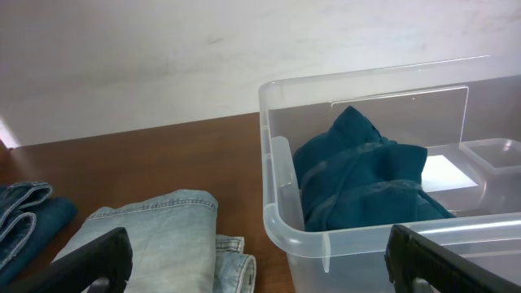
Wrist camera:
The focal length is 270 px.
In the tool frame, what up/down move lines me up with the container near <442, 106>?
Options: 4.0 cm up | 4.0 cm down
4.0 cm down
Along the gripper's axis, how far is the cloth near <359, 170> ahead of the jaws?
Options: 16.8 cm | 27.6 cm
16.8 cm
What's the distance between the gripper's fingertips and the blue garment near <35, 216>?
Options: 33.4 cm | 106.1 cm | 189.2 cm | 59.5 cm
33.4 cm
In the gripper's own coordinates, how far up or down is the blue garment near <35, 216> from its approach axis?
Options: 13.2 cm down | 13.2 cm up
13.2 cm down
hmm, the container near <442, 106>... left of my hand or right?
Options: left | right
right
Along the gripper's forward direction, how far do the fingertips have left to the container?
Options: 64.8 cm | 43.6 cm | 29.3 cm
29.3 cm
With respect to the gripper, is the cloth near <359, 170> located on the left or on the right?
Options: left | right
right
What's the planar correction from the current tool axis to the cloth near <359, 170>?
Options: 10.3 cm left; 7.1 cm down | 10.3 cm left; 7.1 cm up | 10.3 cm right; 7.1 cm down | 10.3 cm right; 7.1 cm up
10.3 cm right; 7.1 cm down
